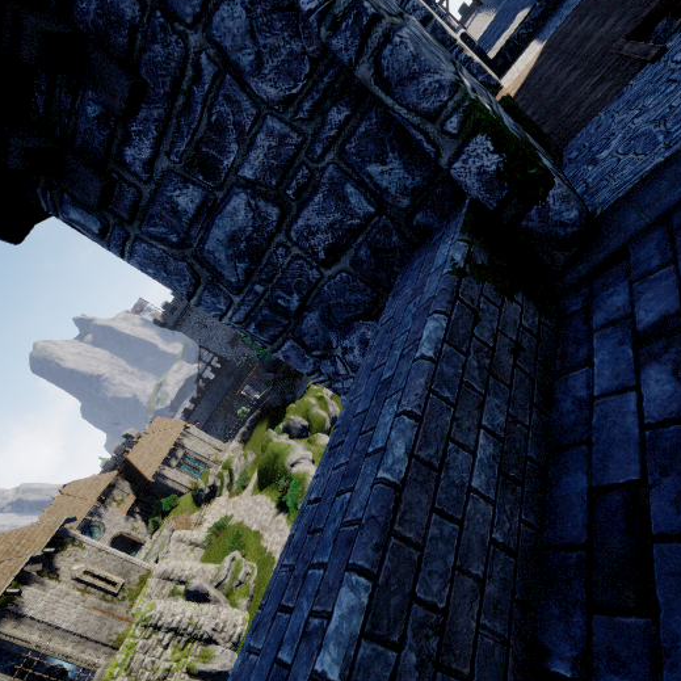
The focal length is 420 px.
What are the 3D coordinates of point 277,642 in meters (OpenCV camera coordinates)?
(-0.28, 1.37, 1.91)

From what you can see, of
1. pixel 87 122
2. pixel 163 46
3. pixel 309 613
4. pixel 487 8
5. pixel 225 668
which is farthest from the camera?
pixel 487 8

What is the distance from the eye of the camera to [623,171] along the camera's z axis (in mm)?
3439

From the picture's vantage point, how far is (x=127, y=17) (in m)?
3.35

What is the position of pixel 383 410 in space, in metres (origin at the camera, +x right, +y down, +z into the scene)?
(0.26, 0.40, 2.40)

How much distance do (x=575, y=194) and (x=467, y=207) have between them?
1007 millimetres

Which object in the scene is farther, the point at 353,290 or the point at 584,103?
the point at 584,103

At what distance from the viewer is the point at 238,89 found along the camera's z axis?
11.4 feet

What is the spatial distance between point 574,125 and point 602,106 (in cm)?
41

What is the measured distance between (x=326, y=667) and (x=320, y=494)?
1010 millimetres

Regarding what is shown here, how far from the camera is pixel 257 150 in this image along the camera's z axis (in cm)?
372

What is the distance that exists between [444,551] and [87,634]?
2514cm

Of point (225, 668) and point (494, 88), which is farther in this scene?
point (225, 668)

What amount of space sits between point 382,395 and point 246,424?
51.9 metres

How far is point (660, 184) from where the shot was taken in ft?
9.74

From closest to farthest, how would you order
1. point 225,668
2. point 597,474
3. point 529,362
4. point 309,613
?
point 309,613 → point 597,474 → point 529,362 → point 225,668

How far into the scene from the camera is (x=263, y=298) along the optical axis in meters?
4.68

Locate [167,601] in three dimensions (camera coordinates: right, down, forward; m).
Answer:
(-8.83, 13.45, 22.06)

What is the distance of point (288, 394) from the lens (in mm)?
49430

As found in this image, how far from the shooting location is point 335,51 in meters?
3.03

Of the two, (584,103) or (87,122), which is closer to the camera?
(87,122)

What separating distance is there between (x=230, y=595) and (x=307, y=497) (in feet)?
87.0

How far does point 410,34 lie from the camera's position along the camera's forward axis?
121 inches
